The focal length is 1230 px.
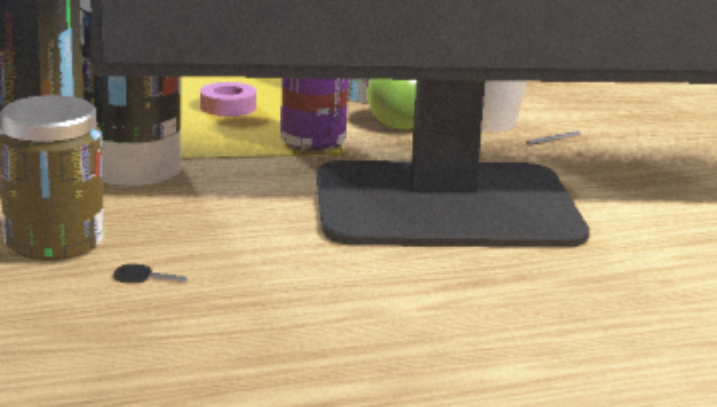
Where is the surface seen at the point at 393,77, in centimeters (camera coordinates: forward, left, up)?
(102.4, -2.9, 10.5)

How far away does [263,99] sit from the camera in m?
1.33

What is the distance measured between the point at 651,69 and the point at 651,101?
0.35 m

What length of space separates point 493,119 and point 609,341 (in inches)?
16.92

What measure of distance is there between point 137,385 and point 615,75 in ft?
1.61

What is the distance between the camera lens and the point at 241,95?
4.193ft

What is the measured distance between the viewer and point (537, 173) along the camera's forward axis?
1133 millimetres

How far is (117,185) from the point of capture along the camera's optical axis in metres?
1.09

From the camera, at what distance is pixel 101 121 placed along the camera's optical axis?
3.506ft

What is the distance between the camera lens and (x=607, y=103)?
4.486ft

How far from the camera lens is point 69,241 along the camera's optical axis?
93.5 cm

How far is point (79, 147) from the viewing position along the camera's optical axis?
913mm

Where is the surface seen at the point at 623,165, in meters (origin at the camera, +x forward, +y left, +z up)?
(1.190, -0.252, 0.037)

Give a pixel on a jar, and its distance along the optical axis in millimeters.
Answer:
(51, 177), 910 millimeters
